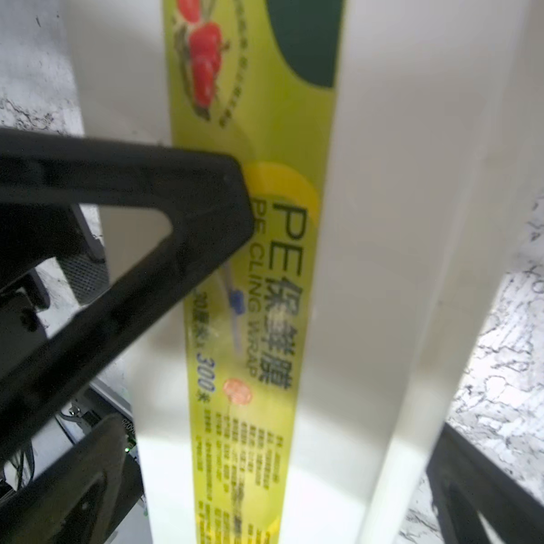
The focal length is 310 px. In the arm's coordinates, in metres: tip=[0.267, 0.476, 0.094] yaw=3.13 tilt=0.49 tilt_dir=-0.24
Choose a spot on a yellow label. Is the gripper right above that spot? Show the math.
Yellow label: at (250, 53)
Where the gripper would land: (277, 440)
Error right in the image ≈ -0.003 m
Error up in the image ≈ 0.095 m
Image right, in the arm's axes = (cos(yaw), sin(yaw)) = (cos(3.13), sin(3.13)) = (-1.000, 0.012)
Image up, in the arm's axes = (-sin(yaw), cos(yaw)) = (-0.012, -1.000)
Move = error right * image right + error up * image up = -0.003 * (-1.000, 0.012) + 0.095 * (-0.012, -1.000) = (0.002, -0.095) m
Goal = tip + move = (0.267, 0.476) + (0.002, -0.095) = (0.269, 0.381) m
Length of the move = sqrt(0.002^2 + (-0.095)^2) = 0.095 m
Lined up (within 0.02 m)? 0.095 >= 0.02, so no
